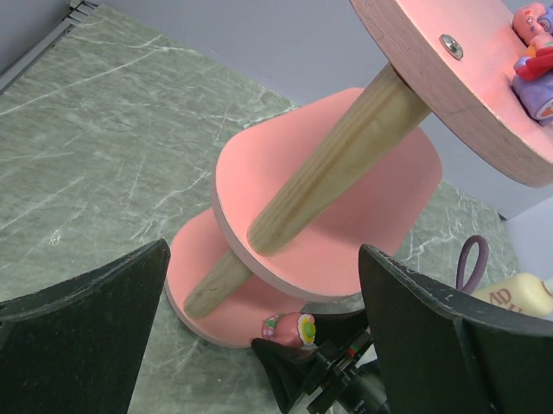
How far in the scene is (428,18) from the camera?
137mm

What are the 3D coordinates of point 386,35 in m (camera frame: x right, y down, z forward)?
(0.046, -0.072, 0.138)

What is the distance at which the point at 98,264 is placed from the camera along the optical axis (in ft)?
1.225

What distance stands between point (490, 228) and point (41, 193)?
0.980 meters

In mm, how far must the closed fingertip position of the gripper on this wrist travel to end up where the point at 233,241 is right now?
105

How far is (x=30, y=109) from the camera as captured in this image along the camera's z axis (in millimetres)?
435

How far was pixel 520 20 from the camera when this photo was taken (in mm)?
307

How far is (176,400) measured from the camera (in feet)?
1.111

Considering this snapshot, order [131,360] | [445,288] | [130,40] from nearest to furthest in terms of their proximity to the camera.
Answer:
1. [445,288]
2. [131,360]
3. [130,40]

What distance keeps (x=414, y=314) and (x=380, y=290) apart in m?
0.028

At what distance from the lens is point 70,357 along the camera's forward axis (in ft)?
0.265

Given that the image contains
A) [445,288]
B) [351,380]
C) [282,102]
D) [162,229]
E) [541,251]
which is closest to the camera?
[445,288]

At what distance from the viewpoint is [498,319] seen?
2.61 inches

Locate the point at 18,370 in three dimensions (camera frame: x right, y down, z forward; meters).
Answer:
(-0.050, 0.031, 0.065)

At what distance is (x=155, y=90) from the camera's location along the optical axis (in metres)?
0.564

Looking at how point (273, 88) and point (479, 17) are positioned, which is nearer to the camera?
point (479, 17)

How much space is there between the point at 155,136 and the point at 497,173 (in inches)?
33.40

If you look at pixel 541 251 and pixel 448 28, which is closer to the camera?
pixel 448 28

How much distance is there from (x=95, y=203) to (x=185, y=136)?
18.7 centimetres

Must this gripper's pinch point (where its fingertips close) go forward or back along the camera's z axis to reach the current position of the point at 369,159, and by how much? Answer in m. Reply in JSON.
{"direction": "forward", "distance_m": 0.019}

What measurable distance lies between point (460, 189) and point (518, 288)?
40.9 cm

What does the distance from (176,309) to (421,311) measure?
1.098ft

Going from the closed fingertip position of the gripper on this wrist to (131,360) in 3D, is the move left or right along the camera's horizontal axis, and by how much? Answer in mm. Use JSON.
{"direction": "left", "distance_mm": 43}

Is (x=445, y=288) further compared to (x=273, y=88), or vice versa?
(x=273, y=88)

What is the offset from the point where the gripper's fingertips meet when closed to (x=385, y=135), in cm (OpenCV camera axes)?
(5.7, -5.2, 0.8)

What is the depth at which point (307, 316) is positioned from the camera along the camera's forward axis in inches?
14.59

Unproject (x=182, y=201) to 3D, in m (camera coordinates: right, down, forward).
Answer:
(-0.129, -0.011, 0.472)
